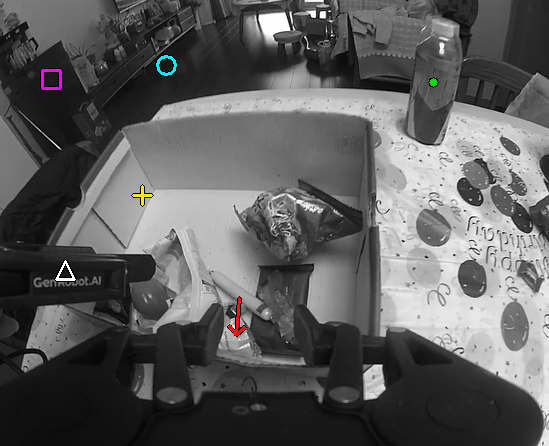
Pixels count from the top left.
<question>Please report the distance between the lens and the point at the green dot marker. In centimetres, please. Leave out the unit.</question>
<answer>30.5</answer>
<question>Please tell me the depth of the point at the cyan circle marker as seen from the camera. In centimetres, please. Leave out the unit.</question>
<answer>270.9</answer>
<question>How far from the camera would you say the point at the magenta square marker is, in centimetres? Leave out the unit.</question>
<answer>142.0</answer>
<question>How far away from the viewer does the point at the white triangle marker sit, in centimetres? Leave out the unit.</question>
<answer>9.8</answer>
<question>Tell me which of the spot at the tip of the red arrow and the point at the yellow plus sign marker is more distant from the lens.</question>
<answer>point at the yellow plus sign marker</answer>
